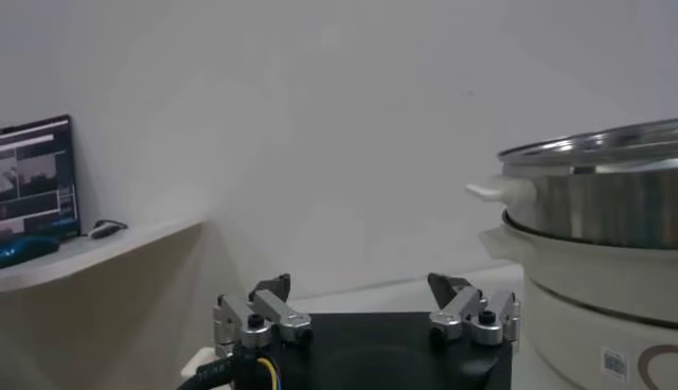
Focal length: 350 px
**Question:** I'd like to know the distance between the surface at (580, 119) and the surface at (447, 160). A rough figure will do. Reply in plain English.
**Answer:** Roughly 24 centimetres.

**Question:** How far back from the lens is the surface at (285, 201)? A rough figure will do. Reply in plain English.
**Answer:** The surface at (285, 201) sits about 67 centimetres away.

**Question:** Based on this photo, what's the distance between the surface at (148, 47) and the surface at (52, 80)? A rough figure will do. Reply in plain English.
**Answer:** approx 21 centimetres

